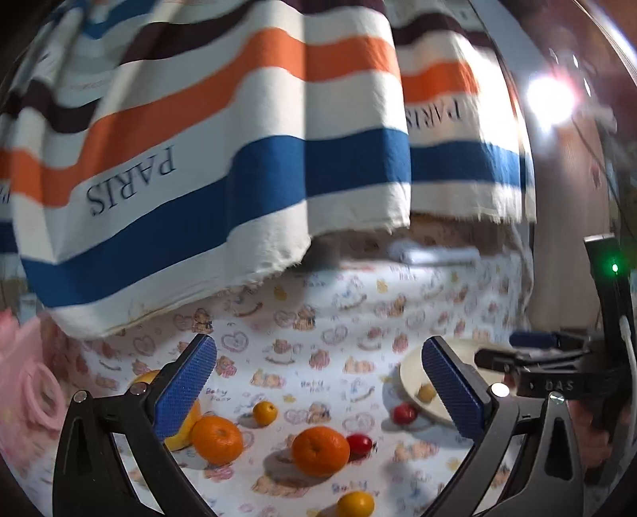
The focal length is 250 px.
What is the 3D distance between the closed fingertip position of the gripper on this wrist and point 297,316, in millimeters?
175

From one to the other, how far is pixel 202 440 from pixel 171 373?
0.15 metres

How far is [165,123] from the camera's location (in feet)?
0.67

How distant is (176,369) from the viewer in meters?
0.07

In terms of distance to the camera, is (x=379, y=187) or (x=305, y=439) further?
(x=379, y=187)

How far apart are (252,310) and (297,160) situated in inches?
7.05

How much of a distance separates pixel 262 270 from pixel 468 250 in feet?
1.06

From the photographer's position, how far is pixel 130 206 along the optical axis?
0.680 ft

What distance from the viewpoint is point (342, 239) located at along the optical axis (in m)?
0.43

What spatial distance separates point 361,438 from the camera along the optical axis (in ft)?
0.61

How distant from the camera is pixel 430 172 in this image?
1.126 ft

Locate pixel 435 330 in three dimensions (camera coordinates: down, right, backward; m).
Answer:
(0.110, 0.199, -0.370)

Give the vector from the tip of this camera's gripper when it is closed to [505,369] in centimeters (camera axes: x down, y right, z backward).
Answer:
(4.5, 14.5, -0.3)

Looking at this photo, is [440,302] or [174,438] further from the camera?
[440,302]

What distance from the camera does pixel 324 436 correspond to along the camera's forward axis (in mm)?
169

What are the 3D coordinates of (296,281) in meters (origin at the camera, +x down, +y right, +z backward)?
(0.020, -0.026, -0.300)

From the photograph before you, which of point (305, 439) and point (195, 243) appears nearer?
point (305, 439)

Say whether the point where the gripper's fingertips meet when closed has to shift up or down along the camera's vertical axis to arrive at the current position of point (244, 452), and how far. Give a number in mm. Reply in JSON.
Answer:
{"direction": "down", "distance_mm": 152}

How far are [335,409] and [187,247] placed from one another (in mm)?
244

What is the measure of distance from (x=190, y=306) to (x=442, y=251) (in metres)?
0.36

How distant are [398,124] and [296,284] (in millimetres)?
227

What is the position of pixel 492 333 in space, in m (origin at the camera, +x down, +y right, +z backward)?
(0.136, 0.351, -0.386)

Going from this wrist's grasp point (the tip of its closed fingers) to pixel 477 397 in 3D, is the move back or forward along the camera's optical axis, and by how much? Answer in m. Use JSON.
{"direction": "back", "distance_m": 0.073}

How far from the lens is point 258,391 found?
0.938 feet

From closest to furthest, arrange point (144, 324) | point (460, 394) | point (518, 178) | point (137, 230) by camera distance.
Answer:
point (460, 394), point (137, 230), point (144, 324), point (518, 178)

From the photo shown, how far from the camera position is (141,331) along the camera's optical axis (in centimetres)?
25.3

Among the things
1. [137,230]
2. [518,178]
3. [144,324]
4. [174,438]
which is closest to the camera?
[174,438]
